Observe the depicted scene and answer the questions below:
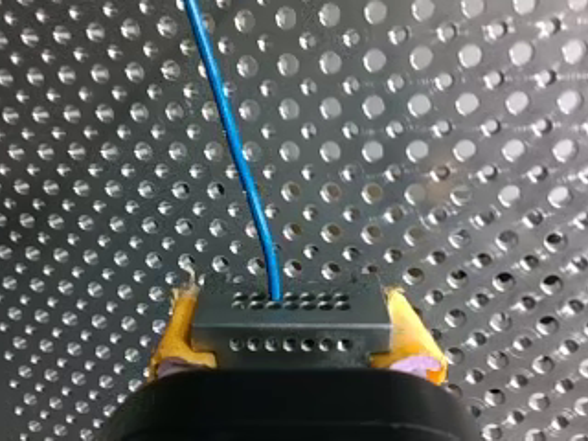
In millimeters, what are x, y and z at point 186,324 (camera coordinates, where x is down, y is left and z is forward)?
(23, 24, 120)

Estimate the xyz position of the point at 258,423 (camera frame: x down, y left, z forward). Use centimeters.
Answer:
(2.9, 0.5, 7.8)

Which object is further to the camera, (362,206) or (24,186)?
(24,186)

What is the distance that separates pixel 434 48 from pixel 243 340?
0.578 feet

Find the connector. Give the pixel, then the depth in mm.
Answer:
(291, 318), 114 mm

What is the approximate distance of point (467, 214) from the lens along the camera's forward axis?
10.00 inches

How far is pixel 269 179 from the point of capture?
27.5 cm

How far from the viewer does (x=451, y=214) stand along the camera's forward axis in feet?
0.839

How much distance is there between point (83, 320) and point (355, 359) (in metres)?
0.255

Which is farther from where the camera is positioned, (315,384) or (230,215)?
(230,215)

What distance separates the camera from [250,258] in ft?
0.944

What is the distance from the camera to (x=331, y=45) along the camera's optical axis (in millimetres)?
252

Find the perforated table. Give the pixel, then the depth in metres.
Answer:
(486, 138), 0.244 metres

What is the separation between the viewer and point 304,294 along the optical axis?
123 millimetres

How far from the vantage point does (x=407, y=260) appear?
0.267 meters

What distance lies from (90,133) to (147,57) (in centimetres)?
5.5

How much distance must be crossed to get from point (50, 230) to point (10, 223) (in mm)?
28

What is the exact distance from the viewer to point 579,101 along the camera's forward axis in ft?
0.761

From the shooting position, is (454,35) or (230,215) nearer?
(454,35)
